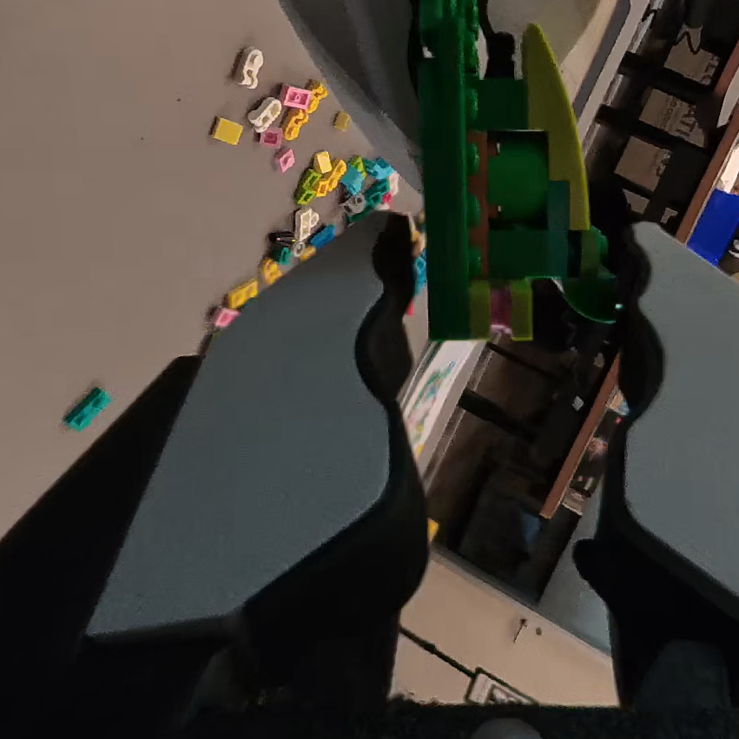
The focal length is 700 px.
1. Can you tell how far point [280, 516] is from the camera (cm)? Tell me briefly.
Seen from the camera, point [280, 516] lies at a depth of 7.7 cm.
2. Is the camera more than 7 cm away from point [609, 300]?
Yes.
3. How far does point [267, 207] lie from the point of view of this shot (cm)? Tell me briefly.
Point [267, 207] sits 32.4 cm from the camera.
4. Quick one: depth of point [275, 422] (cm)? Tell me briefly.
Point [275, 422] appears at a camera distance of 8.7 cm.
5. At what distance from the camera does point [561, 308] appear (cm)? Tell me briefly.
The distance between the lens and point [561, 308] is 186.2 cm.
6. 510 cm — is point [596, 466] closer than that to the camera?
Yes.
